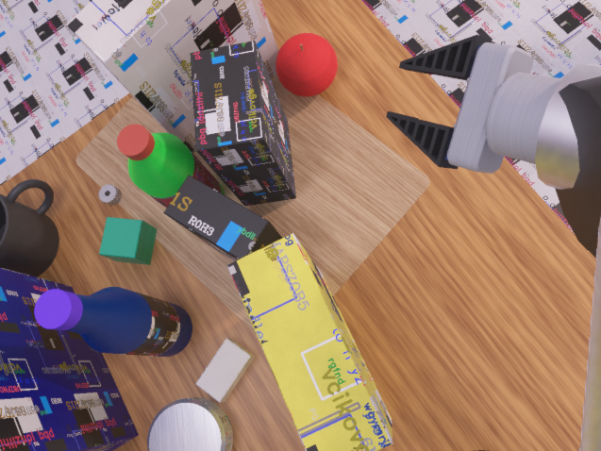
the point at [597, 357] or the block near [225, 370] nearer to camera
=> point at [597, 357]
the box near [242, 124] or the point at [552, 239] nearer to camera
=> box near [242, 124]
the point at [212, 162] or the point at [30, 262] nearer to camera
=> point at [212, 162]
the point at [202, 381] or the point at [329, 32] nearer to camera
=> point at [202, 381]
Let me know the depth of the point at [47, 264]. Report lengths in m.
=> 0.680
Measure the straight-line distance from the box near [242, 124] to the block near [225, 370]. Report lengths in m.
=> 0.266
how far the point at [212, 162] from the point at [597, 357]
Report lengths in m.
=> 0.356
